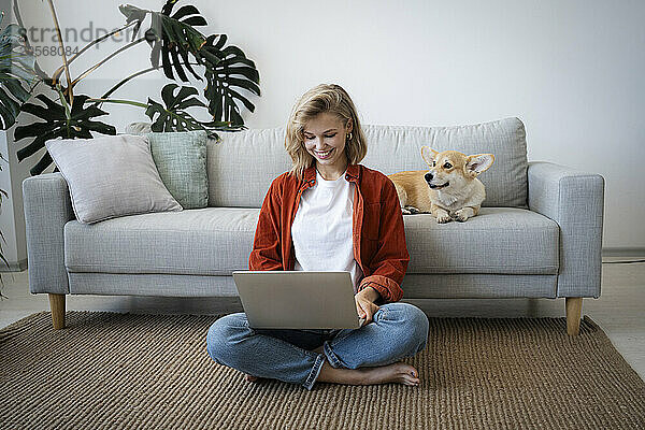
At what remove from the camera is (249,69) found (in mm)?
3725

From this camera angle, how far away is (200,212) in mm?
2686

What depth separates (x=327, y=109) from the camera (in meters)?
1.92

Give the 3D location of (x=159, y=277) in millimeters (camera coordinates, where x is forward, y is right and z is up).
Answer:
(2498, -605, -234)

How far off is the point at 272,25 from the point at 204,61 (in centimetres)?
44

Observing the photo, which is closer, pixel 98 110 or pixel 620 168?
pixel 98 110

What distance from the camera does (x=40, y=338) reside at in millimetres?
2455

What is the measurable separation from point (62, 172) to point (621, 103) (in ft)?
9.49

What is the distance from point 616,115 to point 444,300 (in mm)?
1613

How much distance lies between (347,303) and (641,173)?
2710 mm

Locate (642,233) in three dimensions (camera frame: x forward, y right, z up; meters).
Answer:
(3.79, 1.80, -0.11)

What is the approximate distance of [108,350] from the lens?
7.53ft

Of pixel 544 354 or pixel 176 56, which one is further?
pixel 176 56

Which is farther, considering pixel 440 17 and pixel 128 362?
pixel 440 17

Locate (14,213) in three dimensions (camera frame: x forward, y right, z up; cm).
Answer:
(370, -170, 1)

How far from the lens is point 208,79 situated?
366 centimetres

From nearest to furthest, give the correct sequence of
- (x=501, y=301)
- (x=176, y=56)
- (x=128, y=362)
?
(x=128, y=362) → (x=501, y=301) → (x=176, y=56)

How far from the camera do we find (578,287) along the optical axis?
2367mm

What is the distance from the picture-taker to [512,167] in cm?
283

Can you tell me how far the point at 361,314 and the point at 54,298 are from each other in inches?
52.4

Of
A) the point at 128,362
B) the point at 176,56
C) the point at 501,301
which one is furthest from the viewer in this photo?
the point at 176,56

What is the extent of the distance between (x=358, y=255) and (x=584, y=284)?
3.01 feet

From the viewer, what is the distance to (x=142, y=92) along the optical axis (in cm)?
389
